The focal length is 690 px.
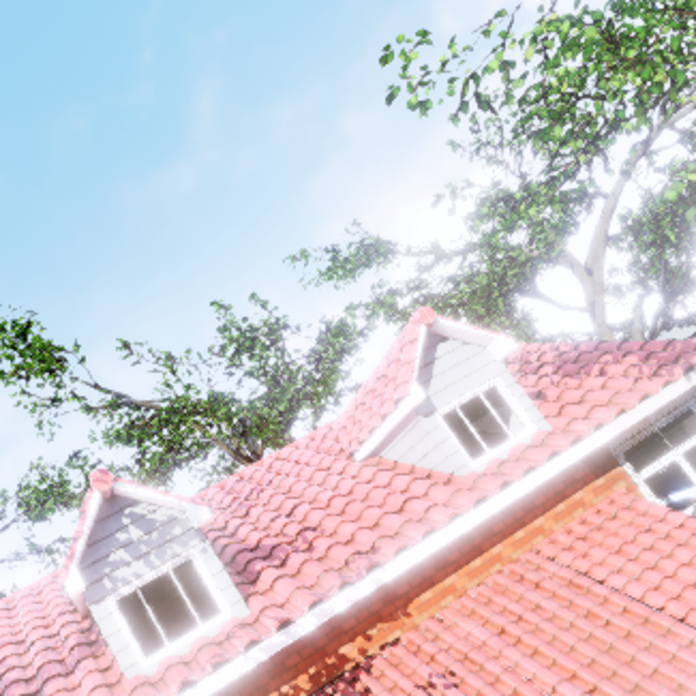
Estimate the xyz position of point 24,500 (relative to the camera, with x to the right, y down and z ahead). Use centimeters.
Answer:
(-1166, 543, 2270)

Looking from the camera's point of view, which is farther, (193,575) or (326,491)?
(326,491)

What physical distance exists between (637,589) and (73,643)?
817 cm

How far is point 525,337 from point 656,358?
282 inches

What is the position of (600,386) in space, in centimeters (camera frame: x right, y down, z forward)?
(436, 81, 1322)

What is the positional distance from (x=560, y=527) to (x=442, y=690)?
3.71m

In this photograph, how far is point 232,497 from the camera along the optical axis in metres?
13.5

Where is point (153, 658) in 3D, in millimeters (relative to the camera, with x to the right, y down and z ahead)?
(-2613, 4207, 8485)

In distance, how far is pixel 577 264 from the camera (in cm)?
2335

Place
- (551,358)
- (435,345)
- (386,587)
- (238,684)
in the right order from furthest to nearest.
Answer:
(551,358) > (435,345) > (386,587) > (238,684)

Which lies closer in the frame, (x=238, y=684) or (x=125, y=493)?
(x=238, y=684)

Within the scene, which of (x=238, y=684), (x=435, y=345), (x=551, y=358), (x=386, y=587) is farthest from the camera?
(x=551, y=358)

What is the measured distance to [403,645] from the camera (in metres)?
9.59

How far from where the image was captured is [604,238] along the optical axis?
22.1 metres

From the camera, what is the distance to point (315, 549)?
34.2 ft

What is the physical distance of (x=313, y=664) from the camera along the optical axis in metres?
9.11

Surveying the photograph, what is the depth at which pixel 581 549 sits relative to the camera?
424 inches

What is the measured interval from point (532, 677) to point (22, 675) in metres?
7.30

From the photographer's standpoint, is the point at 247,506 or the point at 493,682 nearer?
the point at 493,682

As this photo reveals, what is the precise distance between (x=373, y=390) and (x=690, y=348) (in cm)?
555

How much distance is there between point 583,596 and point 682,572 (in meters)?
1.31

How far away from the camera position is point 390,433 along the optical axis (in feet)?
40.9

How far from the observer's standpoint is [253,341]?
19810 mm
